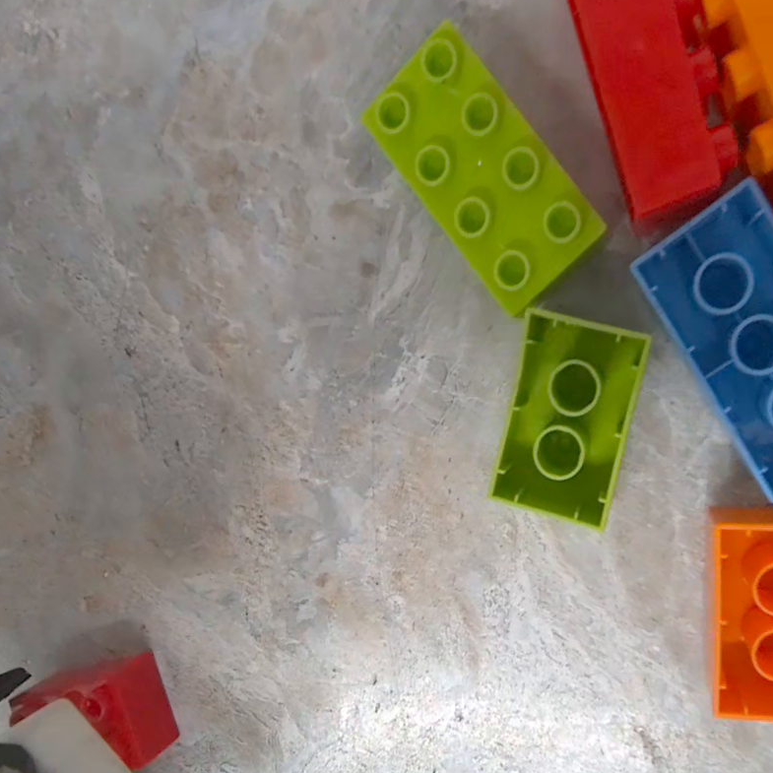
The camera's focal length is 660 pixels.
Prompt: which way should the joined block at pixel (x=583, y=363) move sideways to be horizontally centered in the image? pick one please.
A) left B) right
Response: A) left

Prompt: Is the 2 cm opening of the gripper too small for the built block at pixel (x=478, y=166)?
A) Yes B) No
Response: A) Yes

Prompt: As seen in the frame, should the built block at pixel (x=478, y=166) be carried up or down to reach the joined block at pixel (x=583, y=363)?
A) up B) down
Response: B) down

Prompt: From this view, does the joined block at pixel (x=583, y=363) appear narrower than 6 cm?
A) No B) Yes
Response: B) Yes

